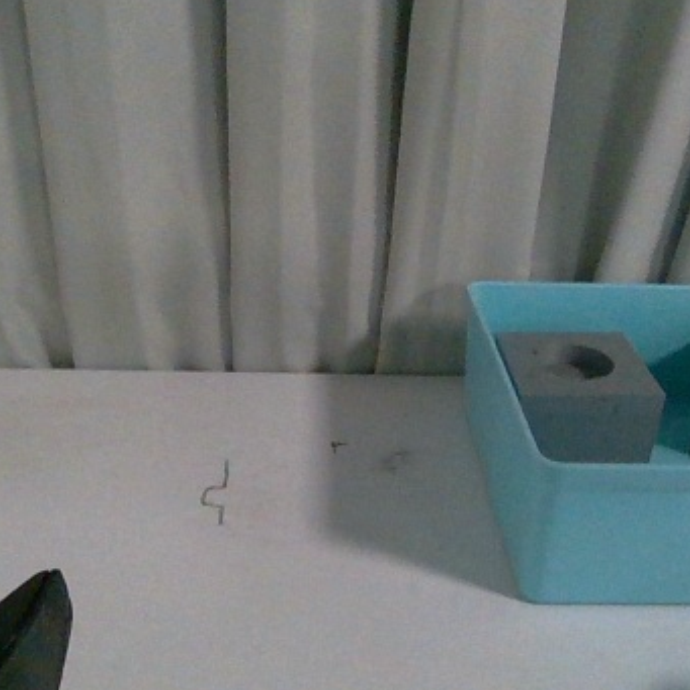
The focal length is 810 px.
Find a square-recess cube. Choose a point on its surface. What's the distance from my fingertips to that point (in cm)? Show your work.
Where the fingertips would meet: pixel (379, 578), depth: about 10.2 cm
Square-recess cube: pixel (589, 397), depth: about 49.0 cm
Ahead = object depth - fingertip depth = 49.0 - 10.2 = 38.8 cm
Right of the fingertips: about 16.2 cm
Down from the fingertips: about -2.8 cm
Distance = sqrt(ahead^2 + right^2 + down^2) = sqrt(38.8^2 + 16.2^2 + (-2.8)^2) = 42.1 cm
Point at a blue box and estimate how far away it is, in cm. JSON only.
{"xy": [585, 533], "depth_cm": 42.1}
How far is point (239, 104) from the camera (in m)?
0.544
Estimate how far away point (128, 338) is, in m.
0.662
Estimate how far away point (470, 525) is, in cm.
51.8
